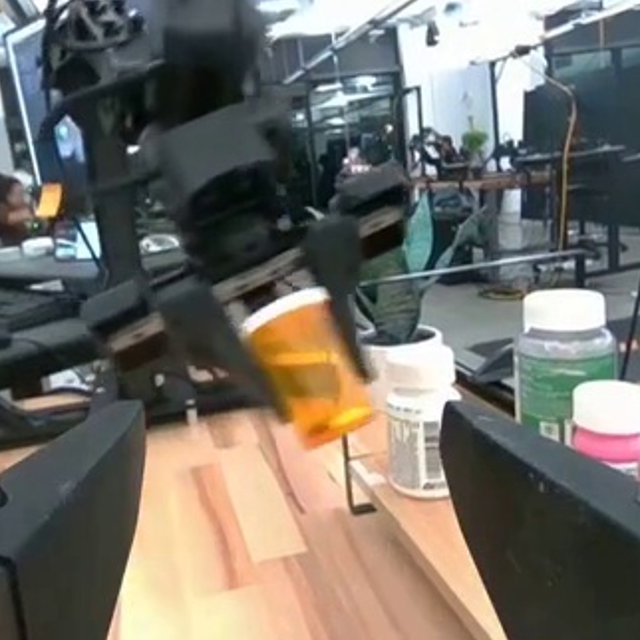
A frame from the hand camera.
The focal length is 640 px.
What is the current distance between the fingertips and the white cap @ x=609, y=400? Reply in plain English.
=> Straight-line range from the fingertips to the white cap @ x=609, y=400: 31.5 cm.
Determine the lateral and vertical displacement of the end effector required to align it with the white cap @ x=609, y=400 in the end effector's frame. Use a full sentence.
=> The in-plane displacement from the gripper axis to the white cap @ x=609, y=400 amounts to 19.5 cm to the right and 11.5 cm down.
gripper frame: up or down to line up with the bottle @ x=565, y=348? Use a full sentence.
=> To aim directly at the bottle @ x=565, y=348, the end effector must shift, in its own frame, down.
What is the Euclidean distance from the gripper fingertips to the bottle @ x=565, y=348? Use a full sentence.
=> From the end effector fingertips to the bottle @ x=565, y=348 it is 36.4 cm.
